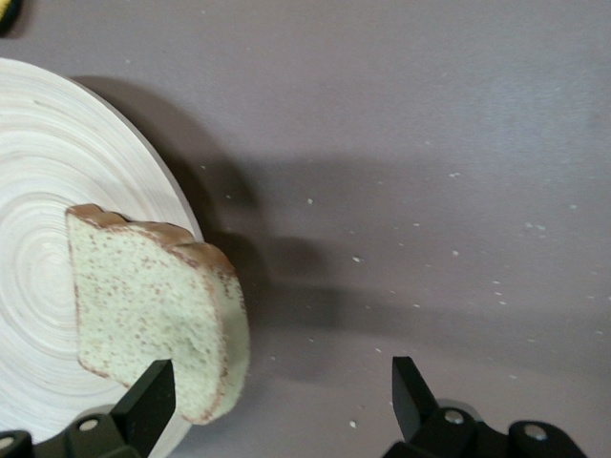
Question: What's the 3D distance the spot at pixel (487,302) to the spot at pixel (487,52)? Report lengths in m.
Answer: 0.135 m.

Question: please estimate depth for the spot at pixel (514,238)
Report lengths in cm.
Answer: 20.0 cm.

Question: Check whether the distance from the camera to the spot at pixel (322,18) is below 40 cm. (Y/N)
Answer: Y.

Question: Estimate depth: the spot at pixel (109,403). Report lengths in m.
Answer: 0.274 m.

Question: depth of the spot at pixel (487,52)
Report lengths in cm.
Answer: 18.7 cm.

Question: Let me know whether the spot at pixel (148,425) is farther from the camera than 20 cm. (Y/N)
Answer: N.

